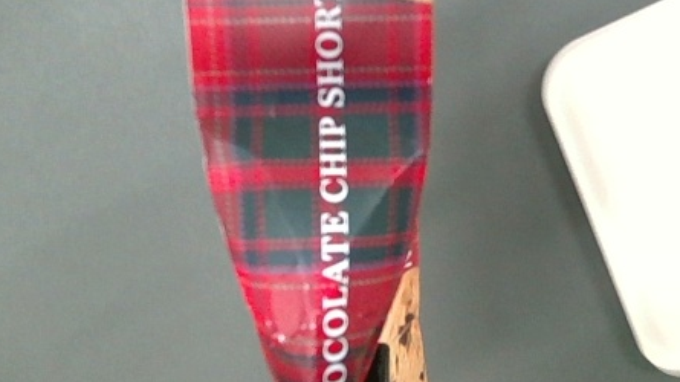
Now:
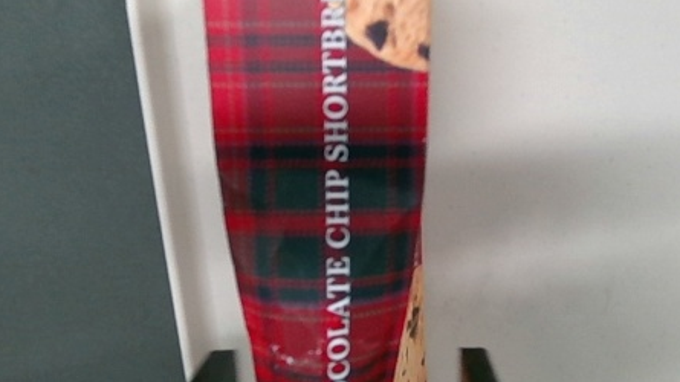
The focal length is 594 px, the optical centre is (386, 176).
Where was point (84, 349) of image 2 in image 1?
[562, 277]
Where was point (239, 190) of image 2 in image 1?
moved
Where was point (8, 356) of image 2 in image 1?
[527, 293]
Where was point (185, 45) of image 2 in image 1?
[580, 120]
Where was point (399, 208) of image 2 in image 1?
moved
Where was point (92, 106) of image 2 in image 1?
[542, 163]
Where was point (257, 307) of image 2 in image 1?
moved
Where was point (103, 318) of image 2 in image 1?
[568, 260]
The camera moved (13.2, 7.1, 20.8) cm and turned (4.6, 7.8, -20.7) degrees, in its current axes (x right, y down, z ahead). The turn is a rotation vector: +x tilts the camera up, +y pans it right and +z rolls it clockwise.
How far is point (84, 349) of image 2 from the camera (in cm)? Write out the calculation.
Match in image 1: (562, 277)
Lens distortion: small
With the camera's turn undone = (562, 277) rotated by (-4.6, -7.8, 20.7) degrees = (427, 364)
Shift in x = 427 - 84 = 343 px
Pixels from centre = 427 - 386 = 41 px
Depth = (focal length * move right - pixels from centre * move ahead) / shift = (594 * 13.2 - 41 * 20.8) / 343 = (7840.8 - 852.8) / 343 = 6988 / 343 = 20.4 cm
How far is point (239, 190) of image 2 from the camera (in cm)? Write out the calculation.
Match in image 1: it moved, so can't triangulate
Estimated depth ~ 10.1 cm
